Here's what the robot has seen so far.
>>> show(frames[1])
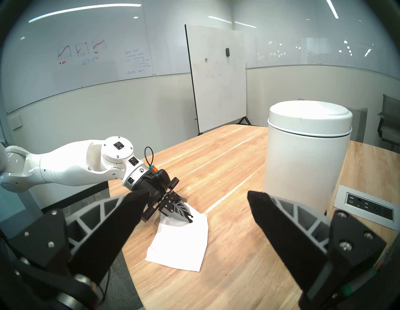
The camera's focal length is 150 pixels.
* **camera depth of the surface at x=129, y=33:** 1.54 m
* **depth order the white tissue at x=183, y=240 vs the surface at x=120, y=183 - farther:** the surface at x=120, y=183
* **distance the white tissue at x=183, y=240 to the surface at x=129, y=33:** 2.12 m
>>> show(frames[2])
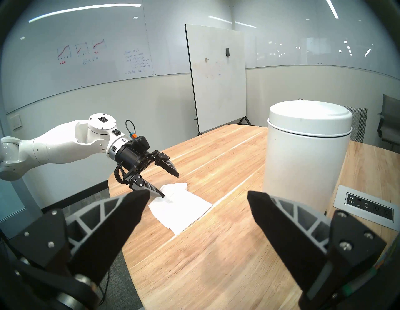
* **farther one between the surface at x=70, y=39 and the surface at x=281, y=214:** the surface at x=70, y=39
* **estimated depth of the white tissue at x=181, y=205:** 0.45 m
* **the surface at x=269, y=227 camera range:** 0.08 m
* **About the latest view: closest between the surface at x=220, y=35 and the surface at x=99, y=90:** the surface at x=99, y=90
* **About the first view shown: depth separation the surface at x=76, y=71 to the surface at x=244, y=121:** 1.76 m
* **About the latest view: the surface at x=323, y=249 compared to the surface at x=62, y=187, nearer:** the surface at x=323, y=249
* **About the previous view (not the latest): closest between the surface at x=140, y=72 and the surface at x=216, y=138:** the surface at x=216, y=138
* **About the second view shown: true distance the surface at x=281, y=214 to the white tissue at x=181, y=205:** 0.41 m
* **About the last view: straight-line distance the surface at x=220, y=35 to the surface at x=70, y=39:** 1.93 m
